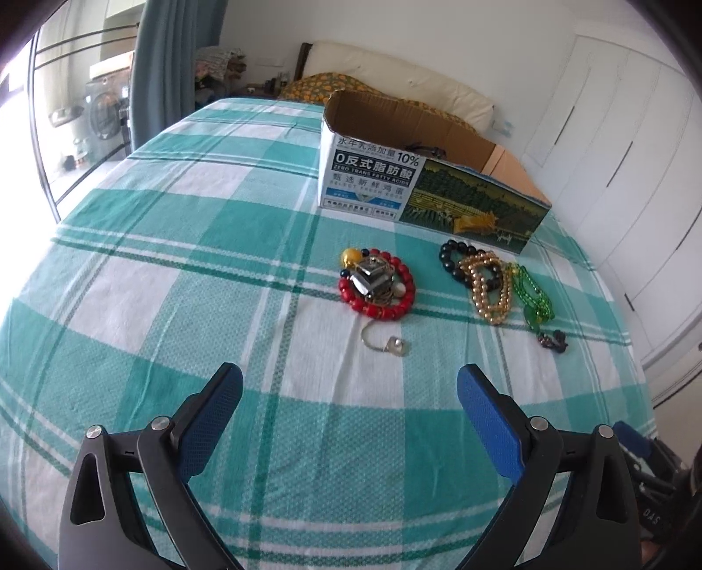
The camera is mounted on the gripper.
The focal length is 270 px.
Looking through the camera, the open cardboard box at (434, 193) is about 25.1 cm away.
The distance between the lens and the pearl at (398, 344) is 18.2 cm.
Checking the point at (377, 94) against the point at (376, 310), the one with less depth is the point at (376, 310).
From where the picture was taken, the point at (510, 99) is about 176.8 cm away.
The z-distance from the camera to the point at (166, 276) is 16.9 cm.
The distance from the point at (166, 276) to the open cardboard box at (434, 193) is 25.2 cm.
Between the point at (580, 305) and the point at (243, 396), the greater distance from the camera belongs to the point at (580, 305).
